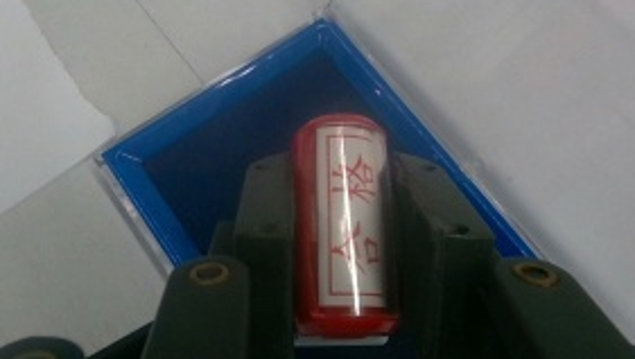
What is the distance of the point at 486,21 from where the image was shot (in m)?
0.182

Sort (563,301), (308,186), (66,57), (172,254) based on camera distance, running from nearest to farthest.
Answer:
1. (563,301)
2. (308,186)
3. (172,254)
4. (66,57)

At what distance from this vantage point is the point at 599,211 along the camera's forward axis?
0.164 metres

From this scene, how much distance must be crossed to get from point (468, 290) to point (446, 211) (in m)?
0.013

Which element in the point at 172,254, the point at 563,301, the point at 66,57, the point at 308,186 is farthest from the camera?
the point at 66,57

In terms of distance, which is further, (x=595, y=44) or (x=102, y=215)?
(x=595, y=44)

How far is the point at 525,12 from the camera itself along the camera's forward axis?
0.185 m

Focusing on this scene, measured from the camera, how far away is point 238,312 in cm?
6.2

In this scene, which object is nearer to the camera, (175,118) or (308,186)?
(308,186)

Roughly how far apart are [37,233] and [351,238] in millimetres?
108

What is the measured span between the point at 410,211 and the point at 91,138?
11.5 cm

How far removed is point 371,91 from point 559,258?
0.079 m

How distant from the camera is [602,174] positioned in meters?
0.168

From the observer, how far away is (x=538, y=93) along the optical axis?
0.175 m

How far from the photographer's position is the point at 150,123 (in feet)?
0.462

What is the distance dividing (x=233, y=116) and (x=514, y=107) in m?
0.097

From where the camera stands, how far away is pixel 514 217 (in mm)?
160

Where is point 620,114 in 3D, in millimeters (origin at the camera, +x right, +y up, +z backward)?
(106, 23, -175)

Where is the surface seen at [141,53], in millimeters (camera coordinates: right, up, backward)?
(-61, 44, -166)

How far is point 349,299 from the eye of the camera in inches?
3.27

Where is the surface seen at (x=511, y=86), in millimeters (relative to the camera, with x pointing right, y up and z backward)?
(68, 33, -174)

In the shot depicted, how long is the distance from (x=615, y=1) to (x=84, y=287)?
0.213 metres

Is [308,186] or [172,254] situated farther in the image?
[172,254]
